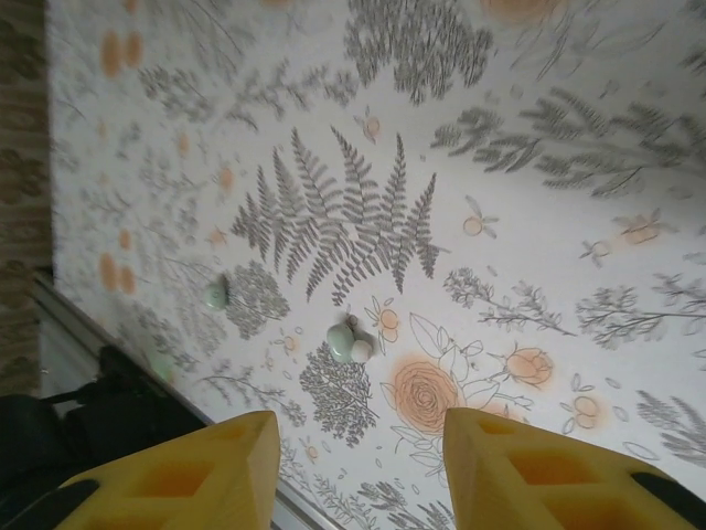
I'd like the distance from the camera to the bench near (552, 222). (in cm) about 17.3 cm
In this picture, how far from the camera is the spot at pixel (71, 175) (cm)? about 46.1 cm
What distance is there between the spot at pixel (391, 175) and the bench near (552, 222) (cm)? about 8.0 cm
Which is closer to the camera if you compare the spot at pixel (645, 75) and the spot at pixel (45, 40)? the spot at pixel (645, 75)
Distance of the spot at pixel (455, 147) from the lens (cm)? about 19.5 cm
